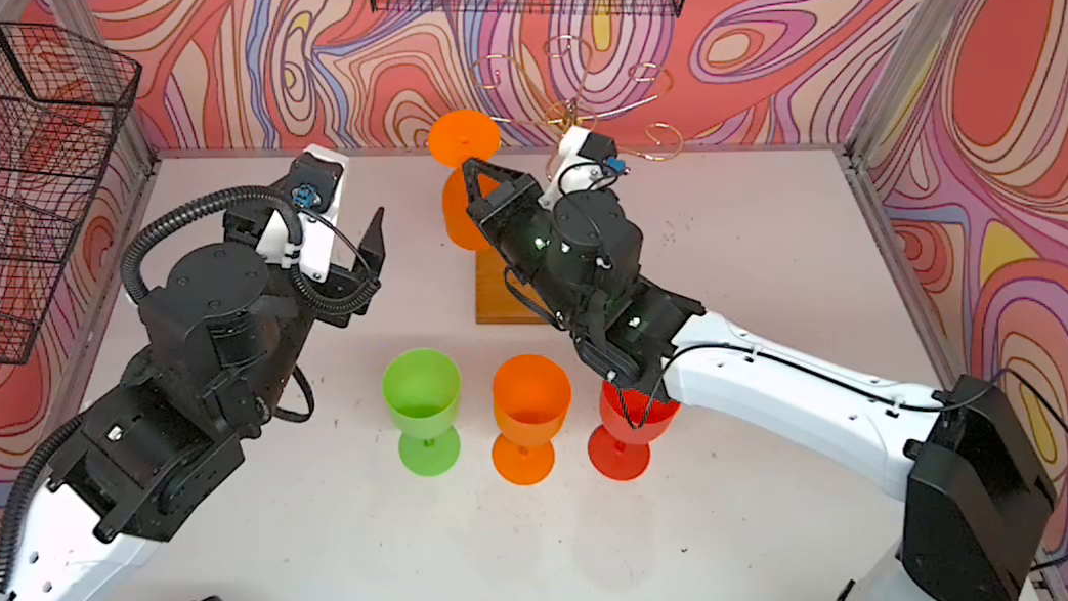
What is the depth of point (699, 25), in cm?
112.1
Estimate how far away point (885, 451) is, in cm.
46.6
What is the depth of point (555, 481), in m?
0.89
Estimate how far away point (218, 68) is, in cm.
115.3
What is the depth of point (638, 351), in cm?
58.1
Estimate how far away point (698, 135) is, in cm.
127.3
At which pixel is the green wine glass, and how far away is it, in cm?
(423, 385), 83.9 cm
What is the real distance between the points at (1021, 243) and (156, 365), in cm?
97.6
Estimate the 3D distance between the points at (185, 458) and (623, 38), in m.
0.91
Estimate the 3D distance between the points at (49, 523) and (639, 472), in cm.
65.7
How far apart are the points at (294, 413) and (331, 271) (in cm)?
10.4
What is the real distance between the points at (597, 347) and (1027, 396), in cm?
66.2
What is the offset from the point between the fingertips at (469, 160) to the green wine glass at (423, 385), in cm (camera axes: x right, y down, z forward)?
-5.2, 24.4, 8.5
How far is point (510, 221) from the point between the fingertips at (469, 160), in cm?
10.7
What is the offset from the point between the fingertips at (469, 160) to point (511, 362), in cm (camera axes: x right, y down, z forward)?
4.5, 21.3, 4.8
